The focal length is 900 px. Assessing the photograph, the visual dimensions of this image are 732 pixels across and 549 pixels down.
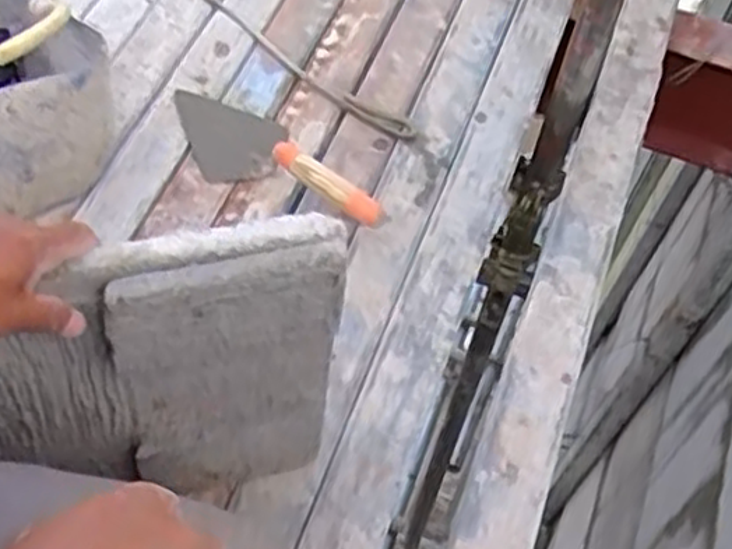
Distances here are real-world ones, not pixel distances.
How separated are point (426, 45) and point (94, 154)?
1.779 ft

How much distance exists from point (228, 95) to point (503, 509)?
679 mm

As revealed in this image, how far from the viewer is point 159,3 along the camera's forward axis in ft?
4.435

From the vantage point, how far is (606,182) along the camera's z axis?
47.05 inches

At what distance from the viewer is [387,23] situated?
1.399m

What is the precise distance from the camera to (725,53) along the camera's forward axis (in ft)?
4.872

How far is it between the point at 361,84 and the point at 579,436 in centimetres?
123.5

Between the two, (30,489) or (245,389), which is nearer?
(30,489)

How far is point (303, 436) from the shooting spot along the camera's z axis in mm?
871

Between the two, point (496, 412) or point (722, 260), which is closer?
point (496, 412)

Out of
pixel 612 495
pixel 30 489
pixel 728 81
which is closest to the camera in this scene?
pixel 30 489

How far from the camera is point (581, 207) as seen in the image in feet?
3.862

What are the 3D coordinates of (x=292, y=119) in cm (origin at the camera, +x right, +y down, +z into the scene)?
(-10.0, -21.1, 122.4)

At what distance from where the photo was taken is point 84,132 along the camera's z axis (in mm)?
1007

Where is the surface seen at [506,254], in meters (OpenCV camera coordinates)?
(0.235, -0.032, 1.526)

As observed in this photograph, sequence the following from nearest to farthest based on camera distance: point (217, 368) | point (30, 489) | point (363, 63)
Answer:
point (30, 489)
point (217, 368)
point (363, 63)

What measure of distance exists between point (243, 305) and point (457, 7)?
2.993ft

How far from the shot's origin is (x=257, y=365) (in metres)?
0.777

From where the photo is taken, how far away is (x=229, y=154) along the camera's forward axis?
116.9cm

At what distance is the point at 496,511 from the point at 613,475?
3.457 ft

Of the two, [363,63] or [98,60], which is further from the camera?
[363,63]

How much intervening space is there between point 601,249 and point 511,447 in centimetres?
30.8

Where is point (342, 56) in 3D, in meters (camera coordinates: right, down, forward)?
(-0.034, -0.315, 1.310)
